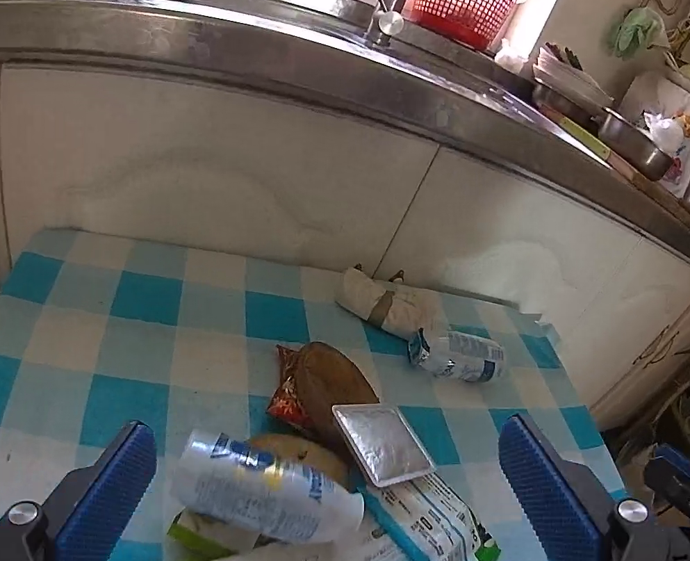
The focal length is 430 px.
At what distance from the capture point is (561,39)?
2.680ft

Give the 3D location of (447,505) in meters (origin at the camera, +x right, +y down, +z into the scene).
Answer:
(0.072, 0.152, 0.255)

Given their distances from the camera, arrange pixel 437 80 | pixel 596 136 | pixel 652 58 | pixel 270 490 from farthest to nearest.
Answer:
1. pixel 652 58
2. pixel 596 136
3. pixel 437 80
4. pixel 270 490

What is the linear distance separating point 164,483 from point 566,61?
0.927 meters

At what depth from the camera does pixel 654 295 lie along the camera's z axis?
0.665 metres

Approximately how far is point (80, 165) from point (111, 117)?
2.14 inches

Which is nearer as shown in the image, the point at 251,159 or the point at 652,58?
the point at 251,159

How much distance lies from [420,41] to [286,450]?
2.701 ft

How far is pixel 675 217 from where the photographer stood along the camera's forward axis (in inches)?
20.35

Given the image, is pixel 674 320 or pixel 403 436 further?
pixel 674 320

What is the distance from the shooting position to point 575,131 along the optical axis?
669mm

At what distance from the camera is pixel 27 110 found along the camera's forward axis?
263 millimetres

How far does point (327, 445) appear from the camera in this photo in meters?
0.265

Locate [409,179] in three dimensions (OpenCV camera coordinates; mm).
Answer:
(63, -99, 405)

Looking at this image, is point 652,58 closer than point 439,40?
No

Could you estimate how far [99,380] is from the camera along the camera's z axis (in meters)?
0.249

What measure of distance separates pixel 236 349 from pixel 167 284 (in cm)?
8.8

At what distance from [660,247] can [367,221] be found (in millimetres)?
525

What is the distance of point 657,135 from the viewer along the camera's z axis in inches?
23.35

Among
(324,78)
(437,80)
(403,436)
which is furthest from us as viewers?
(437,80)

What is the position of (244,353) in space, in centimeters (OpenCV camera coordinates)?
(-7.7, 5.6, 32.0)

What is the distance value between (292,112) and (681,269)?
0.758 metres

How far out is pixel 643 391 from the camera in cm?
99.7
